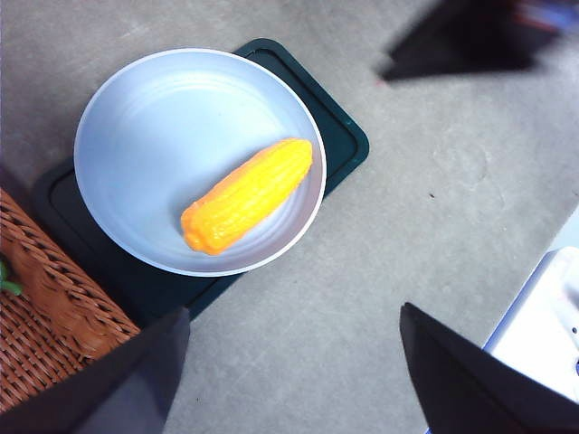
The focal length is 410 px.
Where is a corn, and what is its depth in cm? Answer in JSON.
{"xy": [247, 194], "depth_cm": 33.6}
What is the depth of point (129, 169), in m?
0.350
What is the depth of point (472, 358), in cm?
8.7
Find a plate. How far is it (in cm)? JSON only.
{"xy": [181, 117], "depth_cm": 37.8}
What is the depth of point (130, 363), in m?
0.088
